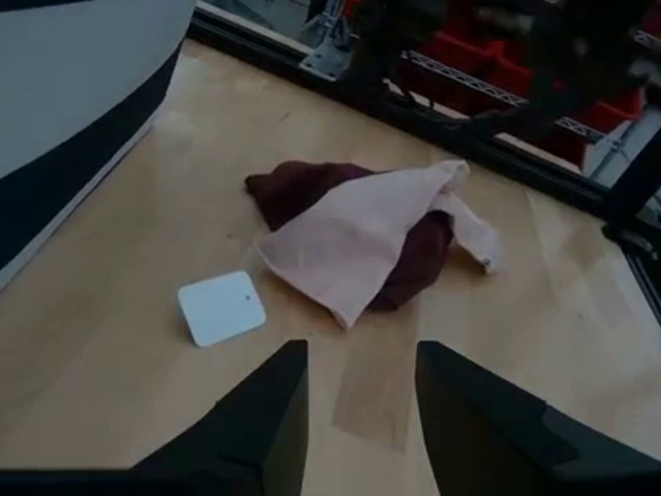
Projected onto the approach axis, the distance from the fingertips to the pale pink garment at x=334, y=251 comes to 21.7 cm.
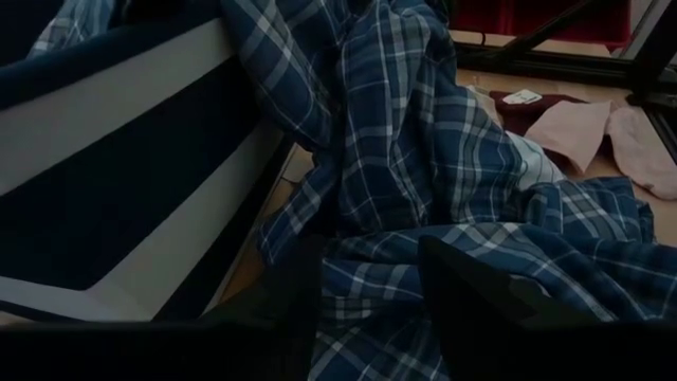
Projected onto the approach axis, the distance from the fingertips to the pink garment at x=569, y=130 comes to 33.3 cm.
